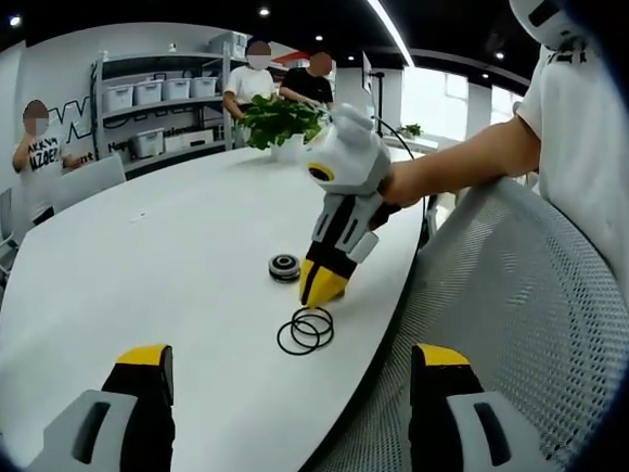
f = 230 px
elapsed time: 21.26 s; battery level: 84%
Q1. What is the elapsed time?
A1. 21.26 s

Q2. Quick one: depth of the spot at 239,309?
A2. about 24.6 centimeters

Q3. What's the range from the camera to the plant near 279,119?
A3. about 82.2 centimeters

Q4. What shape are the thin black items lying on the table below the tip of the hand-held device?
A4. Round rings

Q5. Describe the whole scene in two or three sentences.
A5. A large white table stands in a bright room with shelves of bins along the back wall and several people around it. On the right, a person in a white shirt holds a grey, black and yellow gripper over some thin black rings on the table. A leafy green plant sits on the far part of the table, and a mesh chair is in the right foreground.

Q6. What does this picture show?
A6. It shows a person using a hand-held gripper at a white table in a workspace while other people are in the background.

